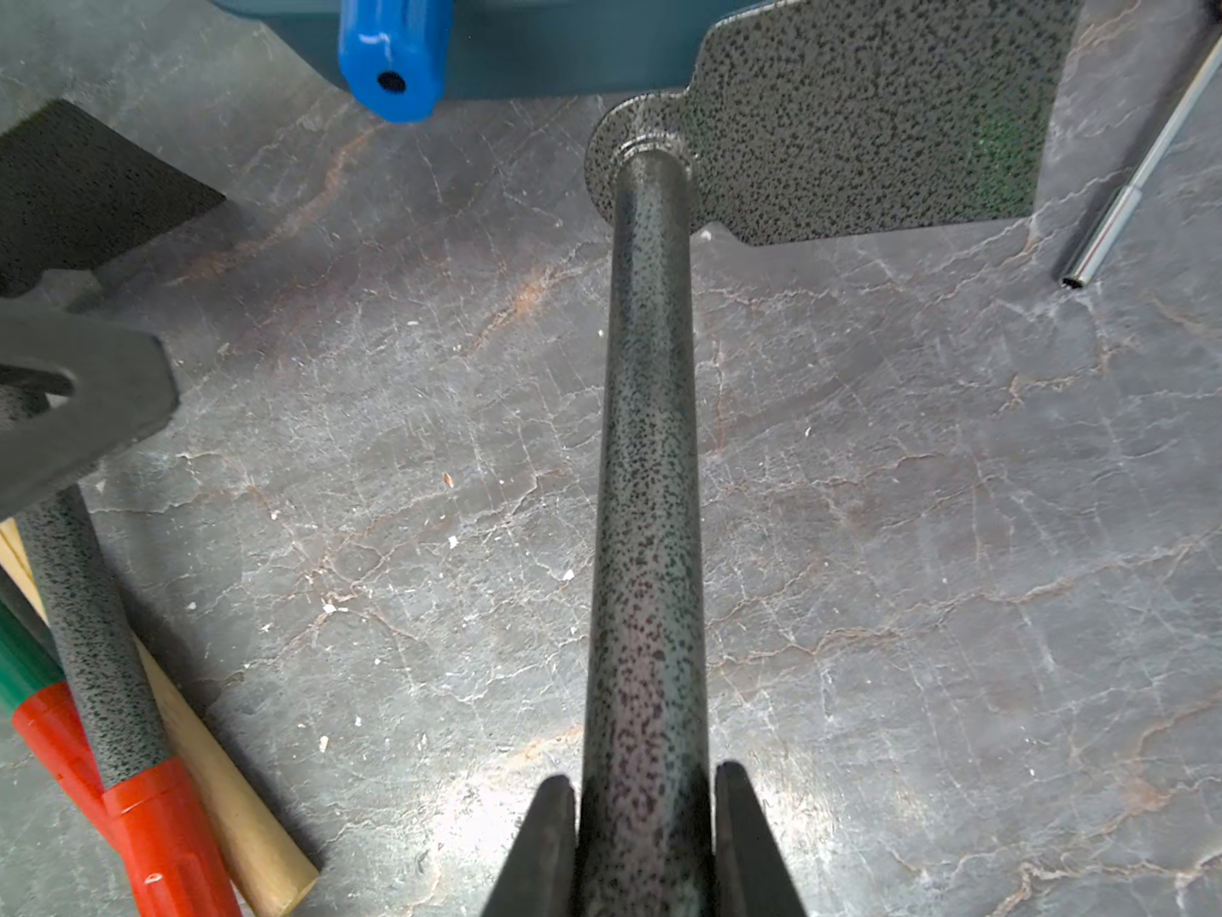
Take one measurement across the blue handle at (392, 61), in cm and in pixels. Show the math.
Physical size ≈ 2.7 cm
Edge pixels: (338, 61), (446, 61)
Size in pixels = 446 − 338 = 108 px
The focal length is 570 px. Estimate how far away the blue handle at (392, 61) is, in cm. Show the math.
Distance = focal length × physical size ÷ size in pixels = 570 × 2.7 ÷ 108 = 14.2 cm
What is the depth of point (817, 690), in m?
0.222
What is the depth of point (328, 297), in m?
0.267
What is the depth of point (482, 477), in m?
0.249
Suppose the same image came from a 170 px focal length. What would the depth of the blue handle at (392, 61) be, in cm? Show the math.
Distance = focal length × physical size ÷ size in pixels = 170 × 2.7 ÷ 108 = 4.3 cm
